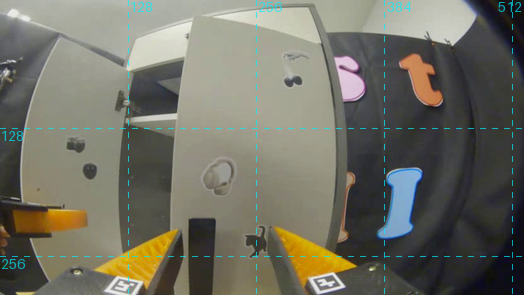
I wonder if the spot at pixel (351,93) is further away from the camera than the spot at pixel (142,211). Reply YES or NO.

YES

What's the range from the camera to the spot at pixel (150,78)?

19.1 in

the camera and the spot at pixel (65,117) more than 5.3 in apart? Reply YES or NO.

YES

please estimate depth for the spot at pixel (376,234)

24.6 in

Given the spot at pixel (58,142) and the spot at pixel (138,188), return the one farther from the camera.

the spot at pixel (138,188)

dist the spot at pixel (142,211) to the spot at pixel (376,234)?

32.3 in

